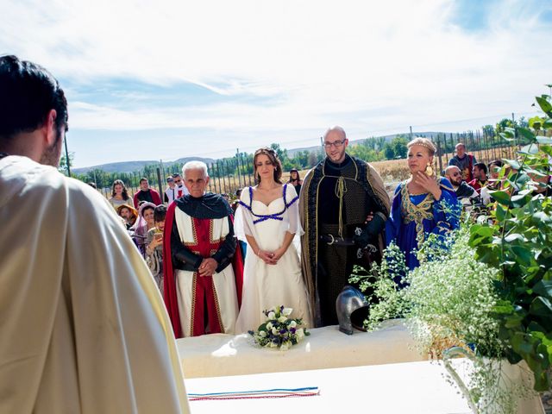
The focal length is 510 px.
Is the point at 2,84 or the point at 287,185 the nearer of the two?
the point at 2,84

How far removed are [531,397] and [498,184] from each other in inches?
36.4

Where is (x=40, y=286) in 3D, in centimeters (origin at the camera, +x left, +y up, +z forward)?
(50, -17, 109)

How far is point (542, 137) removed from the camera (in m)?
1.52

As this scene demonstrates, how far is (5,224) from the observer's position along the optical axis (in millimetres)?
1068

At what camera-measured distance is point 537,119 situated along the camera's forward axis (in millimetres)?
1556

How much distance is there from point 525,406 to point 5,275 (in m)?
1.47

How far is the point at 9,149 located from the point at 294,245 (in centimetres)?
381

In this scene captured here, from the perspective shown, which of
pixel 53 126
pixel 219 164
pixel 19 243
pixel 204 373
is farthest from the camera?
pixel 219 164

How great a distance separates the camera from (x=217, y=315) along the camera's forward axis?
4758 mm

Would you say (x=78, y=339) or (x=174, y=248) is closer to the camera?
(x=78, y=339)

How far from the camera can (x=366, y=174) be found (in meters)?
4.76

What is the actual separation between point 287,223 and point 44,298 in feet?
12.1

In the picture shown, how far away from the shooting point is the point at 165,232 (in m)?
4.75

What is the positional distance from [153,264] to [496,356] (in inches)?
159

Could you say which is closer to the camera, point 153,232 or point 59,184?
point 59,184

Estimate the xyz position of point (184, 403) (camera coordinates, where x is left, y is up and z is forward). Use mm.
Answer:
(235, -501, 1305)

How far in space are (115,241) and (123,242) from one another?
0.11 feet

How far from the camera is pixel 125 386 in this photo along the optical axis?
1108 millimetres

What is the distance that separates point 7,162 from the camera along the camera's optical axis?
1.14 meters

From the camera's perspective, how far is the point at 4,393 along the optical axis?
1.06 meters

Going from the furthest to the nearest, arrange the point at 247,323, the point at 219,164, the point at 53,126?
the point at 219,164, the point at 247,323, the point at 53,126

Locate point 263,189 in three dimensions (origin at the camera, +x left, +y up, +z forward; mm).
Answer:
(118, 167, 4820)
